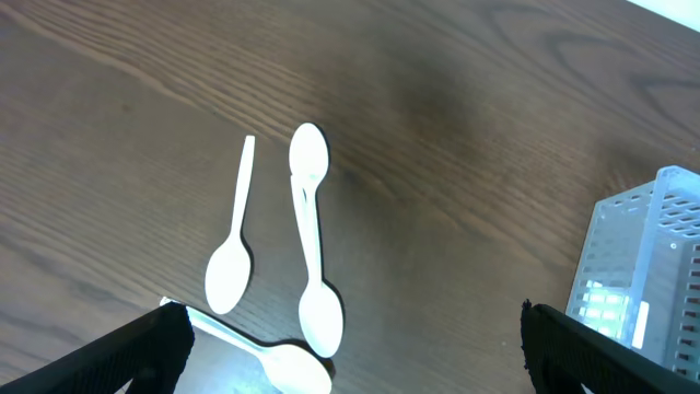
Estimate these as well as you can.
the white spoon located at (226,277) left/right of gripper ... left
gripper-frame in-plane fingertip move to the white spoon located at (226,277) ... 4.5in to the left, 5.3in down
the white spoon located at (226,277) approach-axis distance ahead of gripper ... 7.3in
